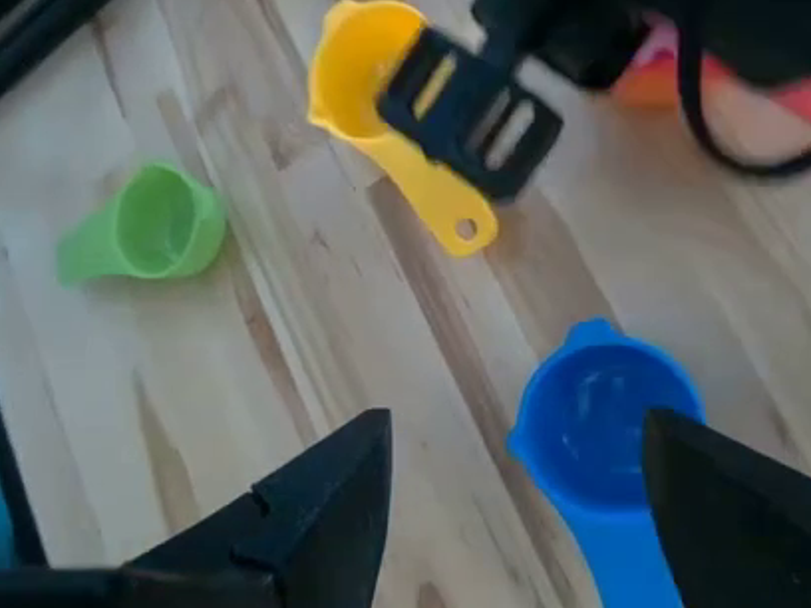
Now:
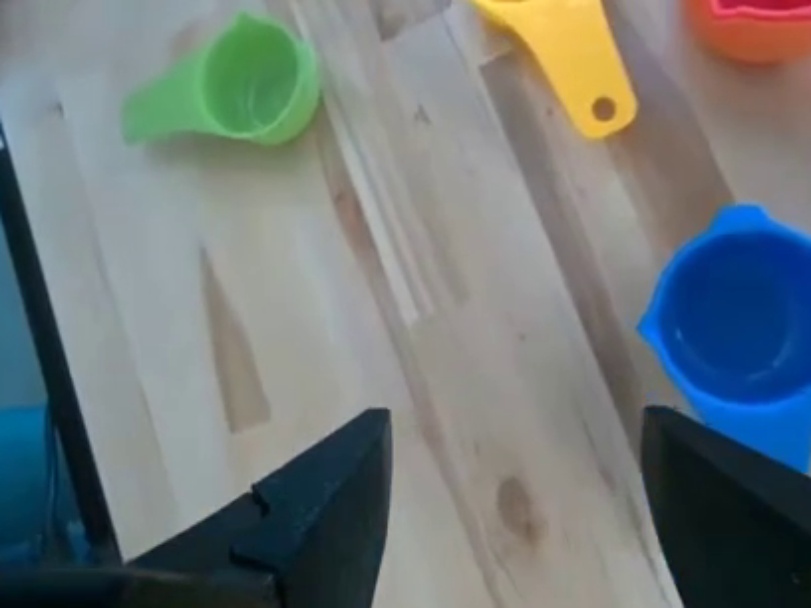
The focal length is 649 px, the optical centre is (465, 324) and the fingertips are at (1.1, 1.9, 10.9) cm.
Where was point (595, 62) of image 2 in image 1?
[450, 189]
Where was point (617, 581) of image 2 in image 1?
out of view
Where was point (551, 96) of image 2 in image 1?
[419, 219]
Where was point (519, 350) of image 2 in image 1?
[423, 457]
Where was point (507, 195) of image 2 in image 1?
[400, 308]
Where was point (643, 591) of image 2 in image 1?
out of view
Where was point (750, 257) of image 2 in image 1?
[604, 369]
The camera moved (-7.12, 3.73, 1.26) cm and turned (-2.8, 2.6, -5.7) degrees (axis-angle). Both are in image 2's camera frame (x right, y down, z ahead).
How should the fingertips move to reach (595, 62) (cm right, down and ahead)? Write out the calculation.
Same point in image 1: (450, 189)
Lens distortion: small
With the camera's turn undone = (450, 189) rotated by (2.8, -2.6, 5.7) degrees = (435, 153)
Shift in x = 435 − 595 = -160 px
Pixels from centre = 435 − 465 = -30 px
Depth = (focal length × move right − pixels from centre × move ahead) / shift = (649 × (-7.12) − (-30) × 1.26) / (-160) = (-4620.88 − (-37.8)) / (-160) = -4583.08 / (-160) = 28.6 cm
Right of the camera = (x − centre x) × depth / focal length = (595 − 465) × 28.6 / 649 = 5.7 cm
Down from the camera = (y − centre y) × depth / focal length = (62 − 324) × 28.6 / 649 = -11.5 cm
From the fingertips = (right, down, depth) − fingertips = (5.7, -11.5, 28.6) − (1.1, 1.9, 10.9) = (4.6, -13.4, 17.7) cm
Between the fingers? no
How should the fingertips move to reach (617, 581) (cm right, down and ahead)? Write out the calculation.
Same point in image 1: out of view, so can't triangulate
Depth by eye ≈ 31.2 cm
Right of the camera = (x − centre x) × depth / focal length = (617 − 465) × 31.2 / 649 = 7.3 cm
Down from the camera = (y − centre y) × depth / focal length = (581 − 324) × 31.2 / 649 = 12.4 cm
From the fingertips = (right, down, depth) − fingertips = (7.3, 12.4, 31.2) − (1.1, 1.9, 10.9) = (6.2, 10.5, 20.3) cm
Between the fingers? no
